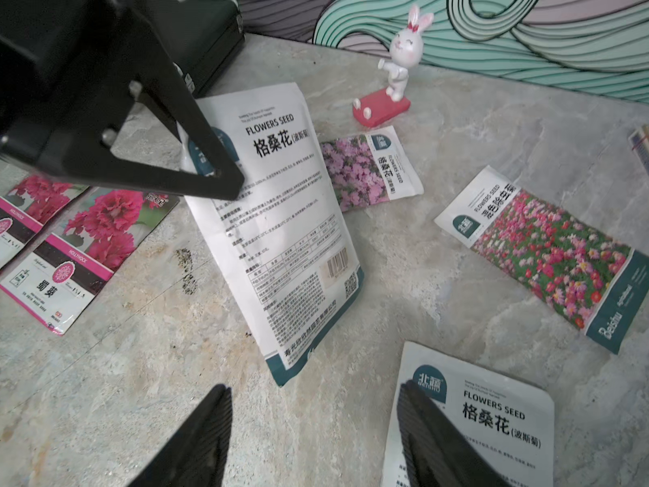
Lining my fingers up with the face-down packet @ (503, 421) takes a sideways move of 5.9 inches to the right.
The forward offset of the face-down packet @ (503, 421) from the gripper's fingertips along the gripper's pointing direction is 2.7 inches.
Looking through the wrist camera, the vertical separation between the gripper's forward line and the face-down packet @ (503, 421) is 4.8 inches down.
